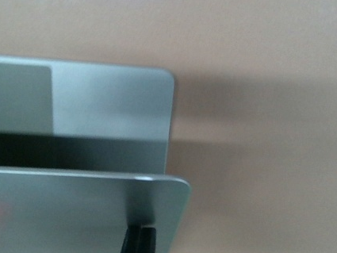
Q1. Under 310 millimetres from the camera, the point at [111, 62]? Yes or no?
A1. Yes.

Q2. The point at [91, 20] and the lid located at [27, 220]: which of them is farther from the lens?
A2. The point at [91, 20].

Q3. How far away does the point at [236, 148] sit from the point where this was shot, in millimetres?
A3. 246 millimetres.

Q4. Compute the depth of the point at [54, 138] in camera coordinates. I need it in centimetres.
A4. 22.0 centimetres.

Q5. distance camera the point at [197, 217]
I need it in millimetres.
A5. 263 millimetres.

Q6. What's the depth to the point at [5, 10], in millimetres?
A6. 197 millimetres.

